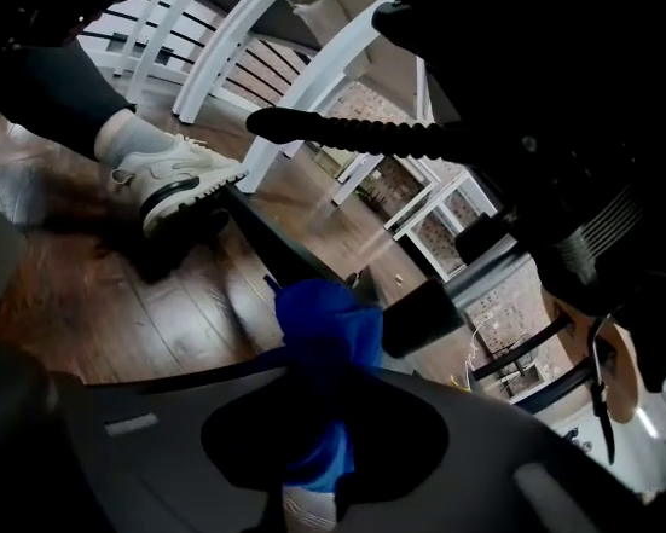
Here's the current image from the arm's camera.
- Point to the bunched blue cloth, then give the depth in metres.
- (328, 334), 0.10 m
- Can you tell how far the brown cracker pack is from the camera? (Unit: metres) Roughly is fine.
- No brown cracker pack in view.
